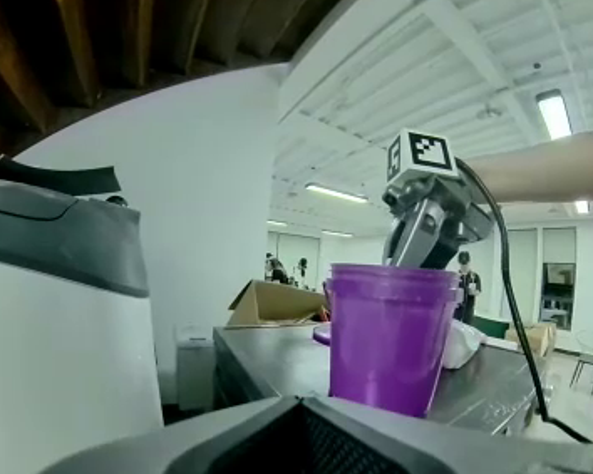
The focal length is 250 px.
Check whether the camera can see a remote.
no

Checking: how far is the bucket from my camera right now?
about 233mm

